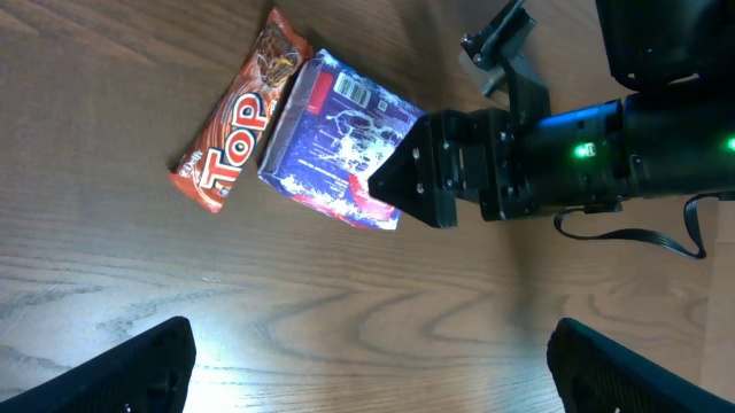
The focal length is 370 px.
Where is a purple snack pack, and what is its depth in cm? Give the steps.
Pixel: (346, 122)
Opposite edges: (320, 211), (377, 83)
Span in the image = √((377 − 320)² + (211 − 83)²) = 140 px
Actual span ≈ 12.4 cm
Depth = focal length × actual span / span in the image = 370 × 12.4 / 140 = 32.8 cm
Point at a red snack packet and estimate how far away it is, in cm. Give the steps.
Pixel: (210, 165)
Opposite edges: (191, 196), (294, 32)
Span in the image = √((294 − 191)² + (196 − 32)²) = 194 px
Actual span ≈ 17.0 cm
Depth = focal length × actual span / span in the image = 370 × 17.0 / 194 = 32.4 cm
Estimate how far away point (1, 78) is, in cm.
25.9
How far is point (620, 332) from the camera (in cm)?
61.8
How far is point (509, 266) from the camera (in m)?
0.493
